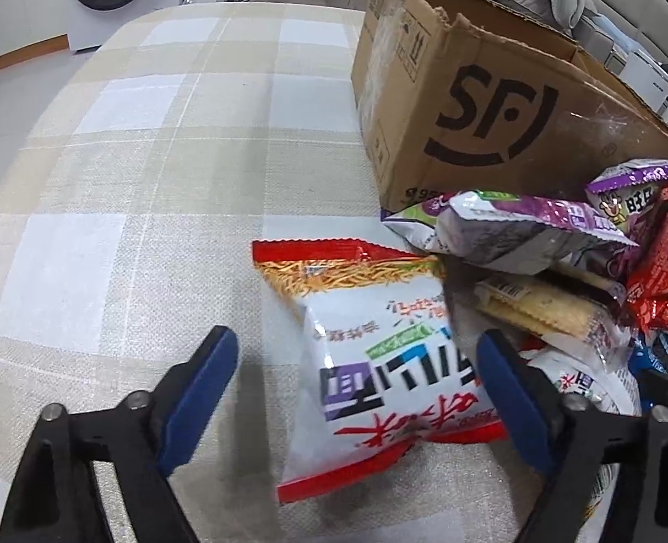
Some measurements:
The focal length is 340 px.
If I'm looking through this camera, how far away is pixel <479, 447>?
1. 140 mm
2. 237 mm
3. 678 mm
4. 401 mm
1
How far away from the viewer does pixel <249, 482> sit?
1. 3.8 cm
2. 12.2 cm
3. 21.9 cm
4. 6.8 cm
2
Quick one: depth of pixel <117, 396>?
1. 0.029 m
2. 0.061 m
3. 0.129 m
3
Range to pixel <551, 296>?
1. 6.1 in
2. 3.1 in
1
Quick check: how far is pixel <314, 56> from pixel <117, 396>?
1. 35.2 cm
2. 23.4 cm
1
